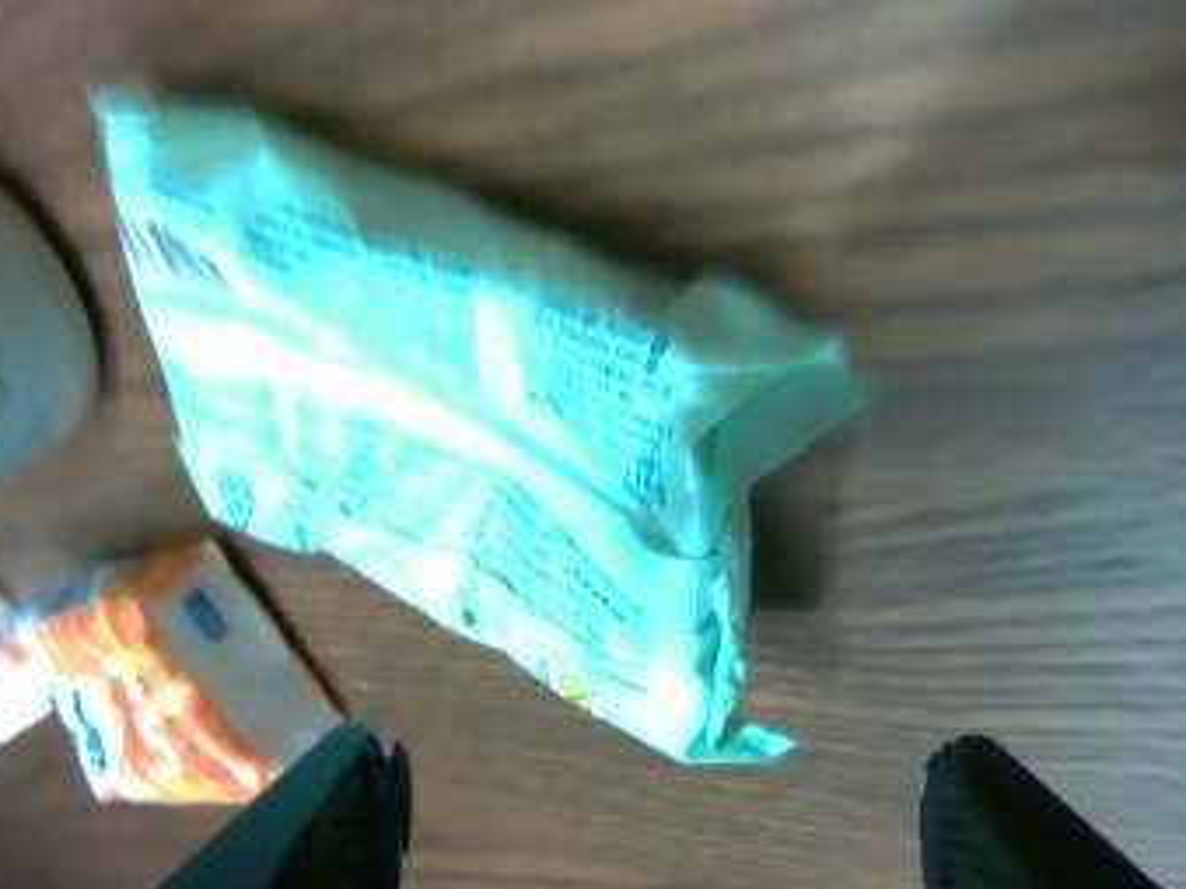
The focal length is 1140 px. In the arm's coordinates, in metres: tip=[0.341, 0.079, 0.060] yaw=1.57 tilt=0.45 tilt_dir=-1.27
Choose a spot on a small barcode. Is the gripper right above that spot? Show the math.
Small barcode: at (162, 257)
Going straight down, the gripper lands at: (910, 395)
Gap right in the picture ≈ -0.108 m
Gap up in the picture ≈ 0.006 m
Picture right, in the arm's axes = (cos(yaw), sin(yaw)) = (cos(1.57), sin(1.57)) = (0.001, 1.000)
Picture up, in the arm's axes = (-sin(yaw), cos(yaw)) = (-1.000, 0.001)
Move = gap right × picture right + gap up × picture up = -0.108 × (0.001, 1.000) + 0.006 × (-1.000, 0.001) = (-0.006, -0.108) m
Goal = tip + move = (0.341, 0.079) + (-0.006, -0.108) = (0.335, -0.029) m
Length of the move = √((-0.006)² + (-0.108)²) = 0.108 m
Lined up (within 0.02 m)? 0.108 ≥ 0.02, so no
